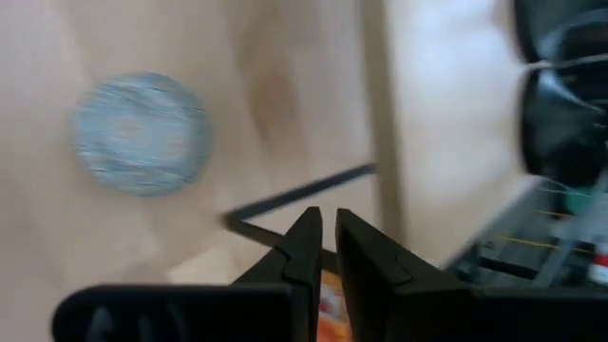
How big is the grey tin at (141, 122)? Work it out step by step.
True span ≈ 7.2 cm
Endpoints: (139, 74), (145, 196)
Span in the image = √((145 − 139)² + (196 − 74)²) = 122 px
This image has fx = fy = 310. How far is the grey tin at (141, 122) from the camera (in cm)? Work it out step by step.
Distance = focal length × true span ÷ span in the image = 310 × 7.2 ÷ 122 = 18.3 cm
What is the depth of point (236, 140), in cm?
22.2
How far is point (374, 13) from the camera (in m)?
0.316
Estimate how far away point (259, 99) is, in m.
0.234
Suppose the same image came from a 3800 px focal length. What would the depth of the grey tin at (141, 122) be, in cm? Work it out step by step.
Distance = focal length × true span ÷ span in the image = 3800 × 7.2 ÷ 122 = 224.3 cm
